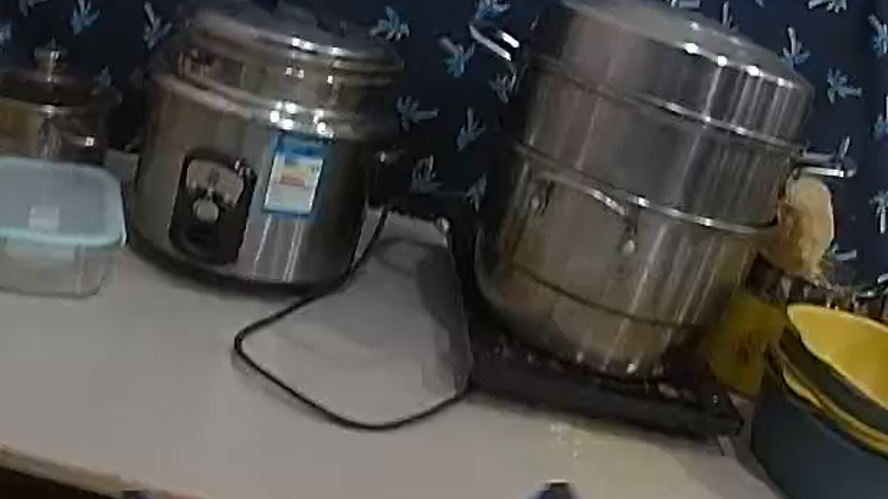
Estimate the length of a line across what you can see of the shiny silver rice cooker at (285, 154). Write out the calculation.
Actual size ≈ 22.1 cm
Opposite edges: (149, 121), (373, 176)
Size in pixels = √((373 - 149)² + (176 - 121)²) = 231 px
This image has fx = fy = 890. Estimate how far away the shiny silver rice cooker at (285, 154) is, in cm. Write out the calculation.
Distance from the camera = focal length × actual size / size in pixels = 890 × 22.1 / 231 = 85.1 cm
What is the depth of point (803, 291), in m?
0.877
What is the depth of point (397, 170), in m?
1.126
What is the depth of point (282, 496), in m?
0.596
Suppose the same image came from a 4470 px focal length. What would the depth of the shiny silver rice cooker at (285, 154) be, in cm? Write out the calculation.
Distance from the camera = focal length × actual size / size in pixels = 4470 × 22.1 / 231 = 427.6 cm
